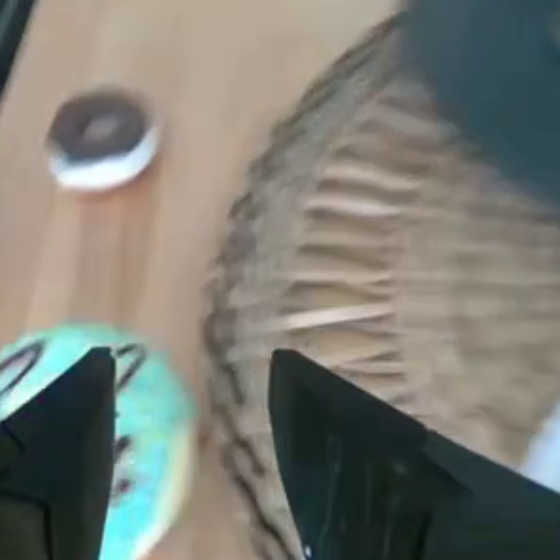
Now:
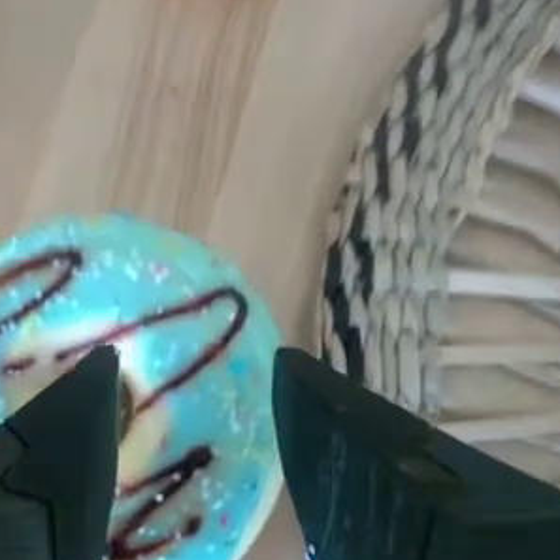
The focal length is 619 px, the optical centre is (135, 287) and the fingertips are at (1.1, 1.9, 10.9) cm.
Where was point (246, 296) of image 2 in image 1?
[147, 349]
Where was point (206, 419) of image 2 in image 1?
[126, 419]
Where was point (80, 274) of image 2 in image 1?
[41, 356]
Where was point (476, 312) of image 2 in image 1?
[309, 338]
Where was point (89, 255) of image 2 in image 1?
[47, 344]
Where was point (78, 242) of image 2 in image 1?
[41, 338]
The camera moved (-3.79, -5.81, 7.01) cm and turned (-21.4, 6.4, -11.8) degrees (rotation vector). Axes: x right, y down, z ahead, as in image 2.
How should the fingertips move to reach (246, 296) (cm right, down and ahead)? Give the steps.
Same point in image 1: (147, 349)
Lens distortion: small
Corrected for the turn = (147, 349) rotated by (21.4, -6.4, 11.8) degrees = (88, 108)
Shift in y = 108 - 296 = -188 px
Pixels from centre = 108 - 287 = -179 px
Depth = (focal length × move down - pixels from centre × move ahead) / shift = (619 × (-5.81) - (-179) × 7.01) / (-188) = (-3596.39 - (-1254.79)) / (-188) = -2341.6 / (-188) = 12.5 cm
Right of the camera = (x - centre x) × depth / focal length = (246 - 135) × 12.5 / 619 = 2.2 cm
Down from the camera = (y - centre y) × depth / focal length = (296 - 287) × 12.5 / 619 = 0.2 cm
From the fingertips = (right, down, depth) - fingertips = (2.2, 0.2, 12.5) - (1.1, 1.9, 10.9) = (1.1, -1.7, 1.6) cm
Between the fingers? no
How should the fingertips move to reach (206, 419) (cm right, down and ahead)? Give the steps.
Same point in image 1: (126, 419)
Lens distortion: small
Corrected for the turn = (126, 419) rotated by (21.4, -6.4, 11.8) degrees = (54, 175)
Shift in y = 175 - 419 = -244 px
Pixels from centre = 175 - 287 = -112 px
Depth = (focal length × move down - pixels from centre × move ahead) / shift = (619 × (-5.81) - (-112) × 7.01) / (-244) = (-3596.39 - (-785.12)) / (-244) = -2811.27 / (-244) = 11.5 cm
Right of the camera = (x - centre x) × depth / focal length = (206 - 135) × 11.5 / 619 = 1.3 cm
Down from the camera = (y - centre y) × depth / focal length = (419 - 287) × 11.5 / 619 = 2.5 cm
From the fingertips = (right, down, depth) - fingertips = (1.3, 2.5, 11.5) - (1.1, 1.9, 10.9) = (0.2, 0.6, 0.6) cm
Between the fingers? yes
